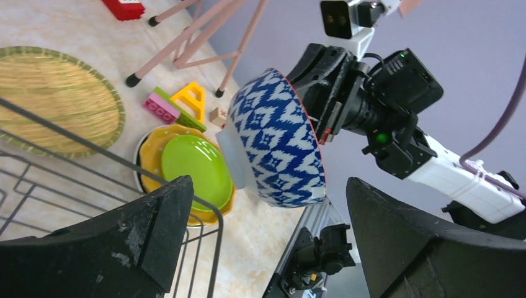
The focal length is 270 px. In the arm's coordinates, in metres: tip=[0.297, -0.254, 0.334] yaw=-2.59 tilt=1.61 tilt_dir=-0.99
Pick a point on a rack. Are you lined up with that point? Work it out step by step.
Rack: at (48, 189)
Spot straight below the gripper: (78, 295)
Gap right in the image: about -0.085 m
Gap up in the image: about 0.105 m
Image right, in the arm's axes = (cos(yaw), sin(yaw)) = (cos(-2.59), sin(-2.59)) = (-0.852, -0.524)
Image up, in the arm's axes = (-sin(yaw), cos(yaw)) = (0.524, -0.852)
Move = gap right * image right + gap up * image up = -0.085 * (-0.852, -0.524) + 0.105 * (0.524, -0.852) = (0.127, -0.045) m
Goal = tip + move = (0.297, -0.254) + (0.127, -0.045) = (0.424, -0.299) m
Distance to move = sqrt(0.127^2 + (-0.045)^2) = 0.135 m
Lined up (within 0.02 m)? 0.135 >= 0.02, so no
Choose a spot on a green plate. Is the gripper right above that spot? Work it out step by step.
Green plate: at (192, 158)
Spot straight below the gripper: (78, 295)
Gap right in the image: about 0.081 m
Gap up in the image: about 0.241 m
Image right, in the arm's axes = (cos(yaw), sin(yaw)) = (cos(-2.59), sin(-2.59)) = (-0.852, -0.524)
Image up, in the arm's axes = (-sin(yaw), cos(yaw)) = (0.524, -0.852)
Move = gap right * image right + gap up * image up = 0.081 * (-0.852, -0.524) + 0.241 * (0.524, -0.852) = (0.057, -0.248) m
Goal = tip + move = (0.297, -0.254) + (0.057, -0.248) = (0.354, -0.502) m
Distance to move = sqrt(0.057^2 + (-0.248)^2) = 0.254 m
Lined up (within 0.02 m)? 0.254 >= 0.02, so no
